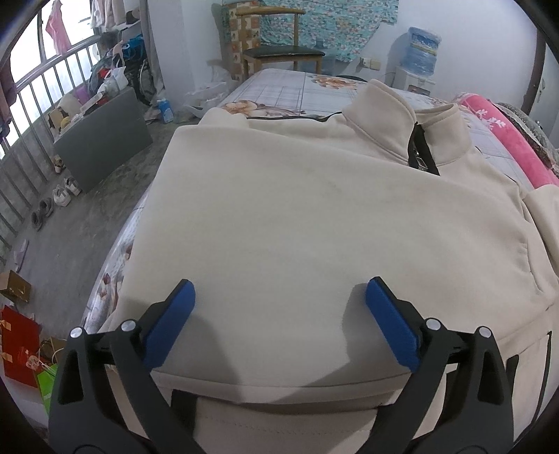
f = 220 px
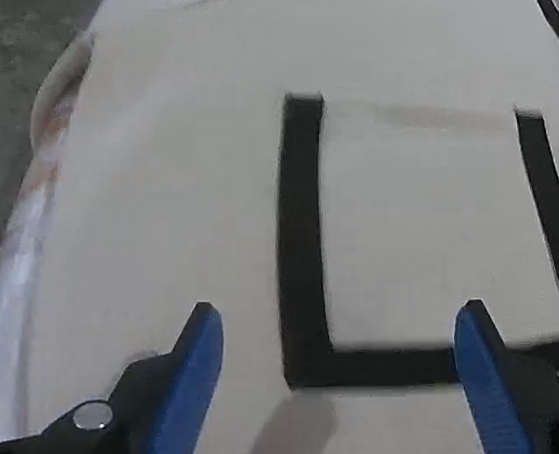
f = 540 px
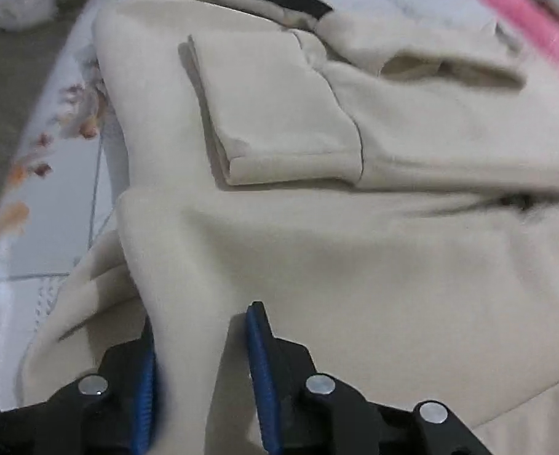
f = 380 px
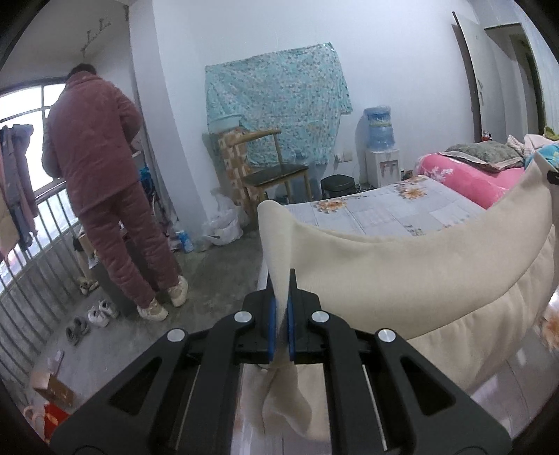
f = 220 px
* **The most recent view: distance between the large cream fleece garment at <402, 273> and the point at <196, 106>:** 194.7 centimetres
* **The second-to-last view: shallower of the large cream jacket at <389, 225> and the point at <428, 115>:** the large cream jacket at <389, 225>
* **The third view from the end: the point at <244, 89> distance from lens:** 21.3 centimetres
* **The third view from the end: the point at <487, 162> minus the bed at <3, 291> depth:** 3.1 centimetres
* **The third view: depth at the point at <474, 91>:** 24.7 centimetres
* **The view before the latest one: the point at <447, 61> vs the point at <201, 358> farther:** the point at <447, 61>
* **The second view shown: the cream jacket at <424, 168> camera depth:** 19.9 centimetres
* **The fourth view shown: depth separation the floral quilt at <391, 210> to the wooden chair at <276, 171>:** 95.0 centimetres
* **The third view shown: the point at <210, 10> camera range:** 21.7 centimetres
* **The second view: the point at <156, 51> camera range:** 21.9 centimetres
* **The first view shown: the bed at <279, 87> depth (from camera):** 31.5 centimetres
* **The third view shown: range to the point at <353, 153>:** 16.5 centimetres
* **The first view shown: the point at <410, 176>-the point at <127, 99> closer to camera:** the point at <410, 176>
